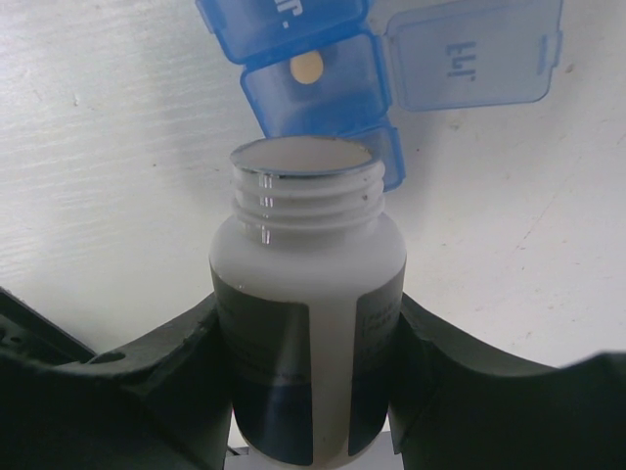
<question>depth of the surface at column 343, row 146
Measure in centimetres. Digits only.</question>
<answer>9.7</answer>
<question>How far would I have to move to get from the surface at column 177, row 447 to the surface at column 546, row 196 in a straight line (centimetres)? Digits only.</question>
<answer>17.1</answer>
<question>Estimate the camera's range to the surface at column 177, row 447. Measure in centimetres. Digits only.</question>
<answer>7.4</answer>
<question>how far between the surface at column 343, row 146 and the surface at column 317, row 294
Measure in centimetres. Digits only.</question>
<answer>3.9</answer>
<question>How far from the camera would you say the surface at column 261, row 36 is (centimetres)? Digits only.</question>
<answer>9.4</answer>
